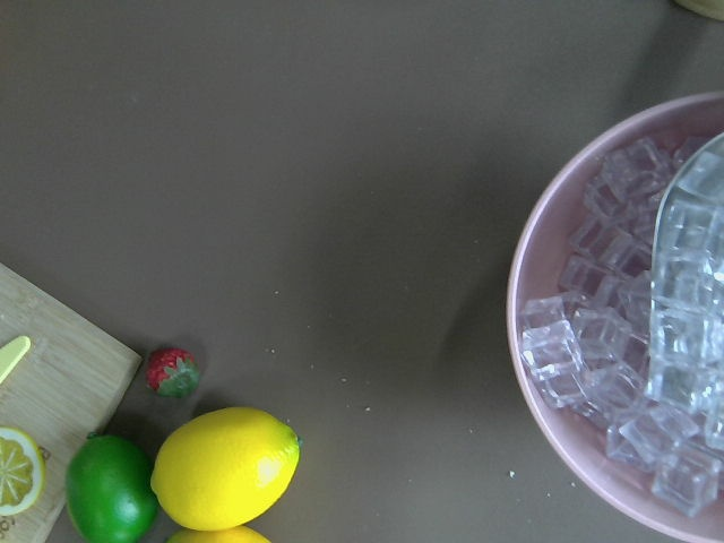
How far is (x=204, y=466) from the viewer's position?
29.8 cm

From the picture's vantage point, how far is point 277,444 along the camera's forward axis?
31.3 cm

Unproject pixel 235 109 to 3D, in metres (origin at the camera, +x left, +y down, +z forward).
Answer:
(0.089, -0.112, 0.365)

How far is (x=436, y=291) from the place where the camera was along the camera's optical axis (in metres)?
0.343

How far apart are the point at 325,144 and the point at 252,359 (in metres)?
0.155

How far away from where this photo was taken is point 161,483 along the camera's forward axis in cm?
30.5

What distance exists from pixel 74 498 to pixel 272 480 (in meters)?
0.126

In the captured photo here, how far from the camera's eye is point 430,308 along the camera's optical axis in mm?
343

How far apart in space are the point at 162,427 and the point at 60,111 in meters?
0.241

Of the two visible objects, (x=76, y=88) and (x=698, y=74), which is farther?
(x=76, y=88)

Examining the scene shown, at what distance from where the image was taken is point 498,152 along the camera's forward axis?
0.340m

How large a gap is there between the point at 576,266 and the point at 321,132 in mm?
185

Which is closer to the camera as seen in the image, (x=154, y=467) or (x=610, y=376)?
(x=610, y=376)

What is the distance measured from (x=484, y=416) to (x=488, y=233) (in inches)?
4.65

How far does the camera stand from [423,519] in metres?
0.339

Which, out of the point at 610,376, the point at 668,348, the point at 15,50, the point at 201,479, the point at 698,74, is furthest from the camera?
the point at 15,50

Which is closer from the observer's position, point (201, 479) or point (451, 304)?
point (201, 479)

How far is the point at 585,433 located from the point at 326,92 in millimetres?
266

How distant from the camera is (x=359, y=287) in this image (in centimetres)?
35.0

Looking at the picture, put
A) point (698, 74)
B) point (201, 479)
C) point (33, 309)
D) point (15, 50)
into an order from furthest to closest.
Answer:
1. point (15, 50)
2. point (33, 309)
3. point (698, 74)
4. point (201, 479)

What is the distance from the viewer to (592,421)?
291mm

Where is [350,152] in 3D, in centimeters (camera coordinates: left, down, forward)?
(0.9, -8.0, 35.3)

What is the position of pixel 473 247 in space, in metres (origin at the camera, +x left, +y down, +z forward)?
(-0.072, -0.015, 0.340)
